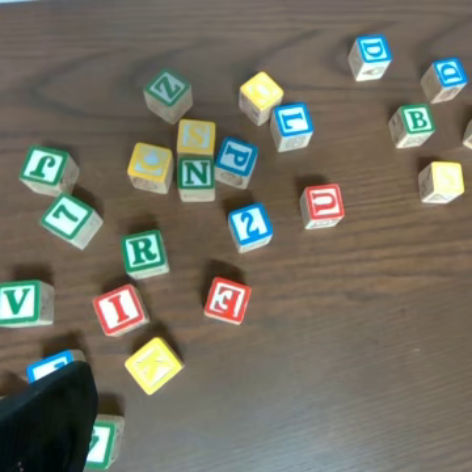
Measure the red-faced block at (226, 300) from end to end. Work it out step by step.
Actual size ≈ 3.0 cm
Edge pixels: (209, 295), (247, 306)
Size in pixels = sqrt((247 - 209)^2 + (306 - 295)^2) = 40 px
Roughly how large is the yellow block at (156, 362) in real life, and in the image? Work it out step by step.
Actual size ≈ 3.1 cm
Edge pixels: (136, 379), (170, 351)
Size in pixels = sqrt((170 - 136)^2 + (379 - 351)^2) = 44 px
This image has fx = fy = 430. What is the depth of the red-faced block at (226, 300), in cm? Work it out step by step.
Depth = focal length * actual size / size in pixels = 430 * 3.0 / 40 = 32.2 cm
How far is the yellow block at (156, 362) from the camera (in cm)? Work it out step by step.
Depth = focal length * actual size / size in pixels = 430 * 3.1 / 44 = 30.3 cm
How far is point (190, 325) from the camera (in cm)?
35.0
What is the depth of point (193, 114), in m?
0.397
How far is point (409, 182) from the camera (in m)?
0.421
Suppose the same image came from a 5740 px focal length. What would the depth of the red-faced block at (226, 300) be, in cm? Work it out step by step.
Depth = focal length * actual size / size in pixels = 5740 * 3.0 / 40 = 430.5 cm
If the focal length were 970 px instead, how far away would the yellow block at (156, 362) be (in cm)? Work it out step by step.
Depth = focal length * actual size / size in pixels = 970 * 3.1 / 44 = 68.3 cm
